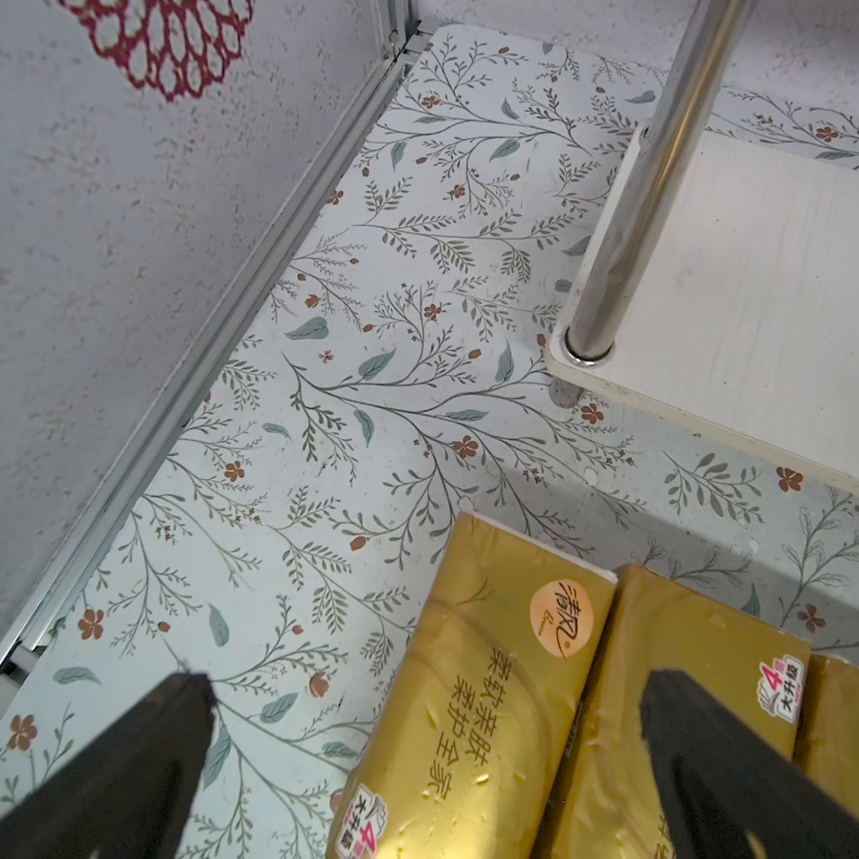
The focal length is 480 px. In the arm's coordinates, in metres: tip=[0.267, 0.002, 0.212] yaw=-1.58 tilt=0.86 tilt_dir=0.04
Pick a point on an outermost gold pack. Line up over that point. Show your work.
Outermost gold pack: at (451, 782)
Where the gripper would land: (455, 662)
Gap right in the image ≈ -0.003 m
Gap up in the image ≈ -0.042 m
Image right, in the arm's axes = (cos(yaw), sin(yaw)) = (cos(-1.58), sin(-1.58)) = (-0.009, -1.000)
Image up, in the arm's axes = (-sin(yaw), cos(yaw)) = (1.000, -0.009)
Move = gap right · image right + gap up · image up = -0.003 · (-0.009, -1.000) + (-0.042) · (1.000, -0.009) = (-0.042, 0.003) m
New position = tip + move = (0.267, 0.002) + (-0.042, 0.003) = (0.225, 0.005) m
Distance to move = √((-0.042)² + 0.003²) = 0.042 m
Lined up already (within 0.02 m)? 0.042 ≥ 0.02, so no
